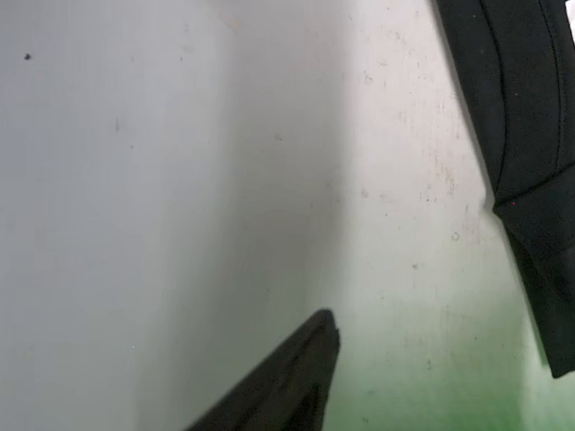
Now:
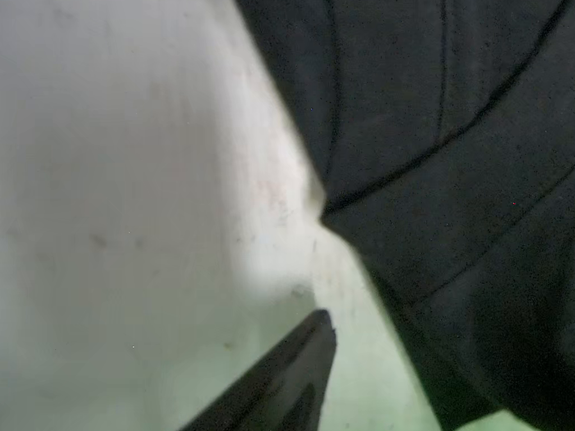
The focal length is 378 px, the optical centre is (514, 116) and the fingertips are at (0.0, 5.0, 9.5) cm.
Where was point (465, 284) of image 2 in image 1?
[570, 256]
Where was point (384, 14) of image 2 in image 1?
[530, 103]
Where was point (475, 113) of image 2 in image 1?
out of view
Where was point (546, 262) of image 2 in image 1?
out of view
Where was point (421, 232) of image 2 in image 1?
[545, 220]
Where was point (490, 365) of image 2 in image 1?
out of view
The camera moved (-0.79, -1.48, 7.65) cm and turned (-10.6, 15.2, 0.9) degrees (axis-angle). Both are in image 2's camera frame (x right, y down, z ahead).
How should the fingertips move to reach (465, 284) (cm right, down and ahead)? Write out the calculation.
Same point in image 1: (570, 256)
Lens distortion: small
Without the rotation = (570, 256) rotated by (10.6, -15.2, -0.9) degrees = (470, 180)
Parallax in y = 180 − 284 = -104 px
Pixels from centre = 180 − 116 = 64 px
Depth = (focal length × move down − pixels from centre × move ahead) / parallax = (378 × (-1.48) − 64 × 7.65) / (-104) = (-559.44 − 489.6) / (-104) = -1049.04 / (-104) = 10.1 cm
Right of the camera ≈ -1.3 cm
Down from the camera ≈ 4.2 cm
From the fingertips = (right, down, depth) − fingertips = (-1.3, 4.2, 10.1) − (0.0, 5.0, 9.5) = (-1.3, -0.8, 0.6) cm
Is that point where the fingertips would close? maybe
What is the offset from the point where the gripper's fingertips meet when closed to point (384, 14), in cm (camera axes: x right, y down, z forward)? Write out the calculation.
Same point in image 1: (530, 103)
Lens distortion: small
Without the rotation = (530, 103) rotated by (10.6, -15.2, -0.9) degrees = (426, 31)
Parallax in x = 426 − 384 = 42 px
Pixels from centre = 426 − 514 = -88 px
Depth = (focal length × move right − pixels from centre × move ahead) / parallax = (378 × (-0.79) − (-88) × 7.65) / 42 = (-298.62 − (-673.2)) / 42 = 374.58 / 42 = 8.9 cm
Right of the camera ≈ -3.1 cm
Down from the camera ≈ -2.2 cm
From the fingertips = (right, down, depth) − fingertips = (-3.1, -2.2, 8.9) − (0.0, 5.0, 9.5) = (-3.1, -7.2, -0.6) cm
Is that point where the fingertips would close? no
